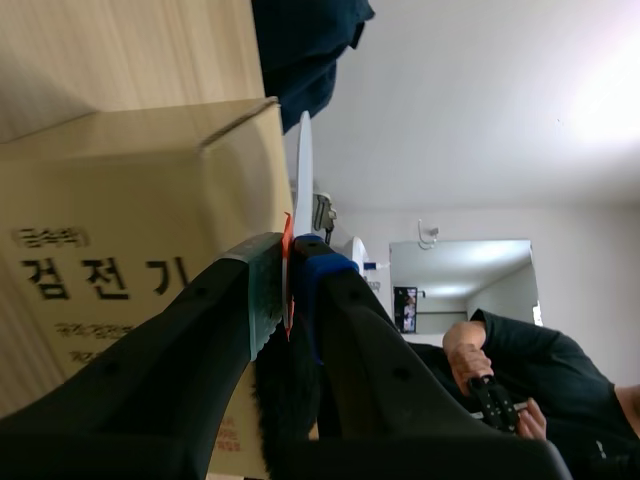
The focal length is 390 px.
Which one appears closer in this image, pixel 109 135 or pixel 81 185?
pixel 81 185

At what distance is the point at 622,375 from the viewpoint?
2.107m

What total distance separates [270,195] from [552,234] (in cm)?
258.2

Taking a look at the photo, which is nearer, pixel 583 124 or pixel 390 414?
pixel 390 414

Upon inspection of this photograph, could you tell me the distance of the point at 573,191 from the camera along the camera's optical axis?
2.157 metres

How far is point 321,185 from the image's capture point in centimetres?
225.2

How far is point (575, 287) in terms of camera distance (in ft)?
7.442

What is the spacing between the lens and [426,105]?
4.963 ft

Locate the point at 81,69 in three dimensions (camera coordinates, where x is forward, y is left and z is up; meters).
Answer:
(0.211, 0.134, 0.092)

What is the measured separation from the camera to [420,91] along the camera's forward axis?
1436mm

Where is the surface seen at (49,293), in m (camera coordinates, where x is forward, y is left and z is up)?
(0.167, 0.120, -0.024)

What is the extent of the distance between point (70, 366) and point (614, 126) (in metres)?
1.957

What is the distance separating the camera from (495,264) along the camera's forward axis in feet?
8.629

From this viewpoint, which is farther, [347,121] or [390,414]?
[347,121]

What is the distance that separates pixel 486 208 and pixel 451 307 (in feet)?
2.877

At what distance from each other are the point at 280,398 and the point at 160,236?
9.0cm

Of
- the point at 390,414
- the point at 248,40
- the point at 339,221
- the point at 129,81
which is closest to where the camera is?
the point at 390,414

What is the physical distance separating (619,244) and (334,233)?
5.653 ft

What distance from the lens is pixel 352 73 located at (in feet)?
4.454

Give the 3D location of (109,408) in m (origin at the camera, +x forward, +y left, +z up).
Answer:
(0.055, 0.031, -0.024)

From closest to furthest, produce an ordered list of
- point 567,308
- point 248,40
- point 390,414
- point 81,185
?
point 390,414, point 81,185, point 248,40, point 567,308

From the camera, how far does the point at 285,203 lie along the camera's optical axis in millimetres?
229

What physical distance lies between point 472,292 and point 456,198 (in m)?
0.937
